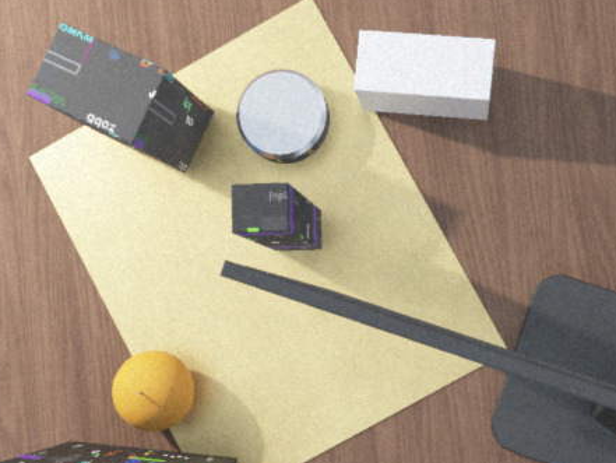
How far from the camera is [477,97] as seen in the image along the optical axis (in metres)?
0.879

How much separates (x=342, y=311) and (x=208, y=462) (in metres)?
0.491

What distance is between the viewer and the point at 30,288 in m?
1.014

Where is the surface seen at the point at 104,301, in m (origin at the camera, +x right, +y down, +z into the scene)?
(-0.197, 0.068, 1.000)

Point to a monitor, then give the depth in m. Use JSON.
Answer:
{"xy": [613, 354], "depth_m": 0.916}

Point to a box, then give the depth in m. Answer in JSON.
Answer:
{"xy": [275, 217], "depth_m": 0.788}

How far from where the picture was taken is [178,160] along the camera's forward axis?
0.962 meters

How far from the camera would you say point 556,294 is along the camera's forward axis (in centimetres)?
92.9

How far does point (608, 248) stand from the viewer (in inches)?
36.83

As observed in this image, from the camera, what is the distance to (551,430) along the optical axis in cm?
91.8

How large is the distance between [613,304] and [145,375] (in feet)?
1.406

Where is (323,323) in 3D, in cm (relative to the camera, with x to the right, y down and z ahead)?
(1.5, 8.7, 96.7)

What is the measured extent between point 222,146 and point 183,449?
29.3 centimetres

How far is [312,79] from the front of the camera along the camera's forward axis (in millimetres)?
990

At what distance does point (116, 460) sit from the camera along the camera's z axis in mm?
892
